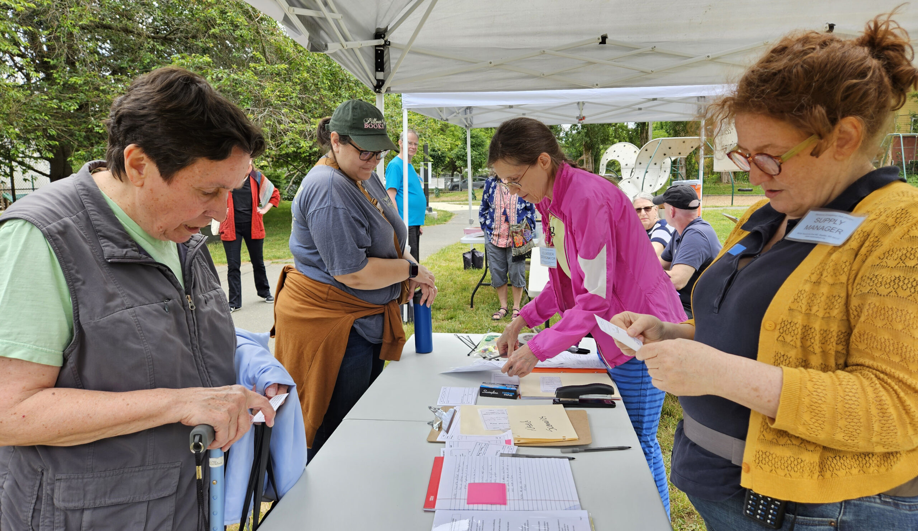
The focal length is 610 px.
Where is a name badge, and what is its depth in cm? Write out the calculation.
Location: (825, 227)
Edges: (787, 235), (863, 221)
Apparent size = sqrt((863 - 787)**2 + (235 - 221)**2) = 77 px
Real size ~ 9.2 cm
Distance = focal length * real size / apparent size = 610 * 9.2 / 77 = 72.9 cm
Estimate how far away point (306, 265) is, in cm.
146.1
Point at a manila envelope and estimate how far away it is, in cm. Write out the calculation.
Location: (522, 423)
Edges: (459, 419), (573, 426)
Apparent size = sqrt((573 - 459)**2 + (426 - 419)**2) = 114 px
Real size ~ 21.4 cm
Distance = focal length * real size / apparent size = 610 * 21.4 / 114 = 114.5 cm
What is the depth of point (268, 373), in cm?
95.4
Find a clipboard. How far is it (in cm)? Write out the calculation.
Location: (572, 415)
Edges: (427, 435), (588, 430)
Apparent size = sqrt((588 - 427)**2 + (435 - 430)**2) = 161 px
Real size ~ 30.2 cm
Distance = focal length * real size / apparent size = 610 * 30.2 / 161 = 114.4 cm
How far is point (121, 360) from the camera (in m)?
0.75
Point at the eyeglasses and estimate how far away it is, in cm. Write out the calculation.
Location: (769, 159)
Edges: (734, 164), (818, 139)
Apparent size = sqrt((818 - 734)**2 + (164 - 139)**2) = 88 px
Real size ~ 11.0 cm
Distance = focal length * real size / apparent size = 610 * 11.0 / 88 = 76.2 cm
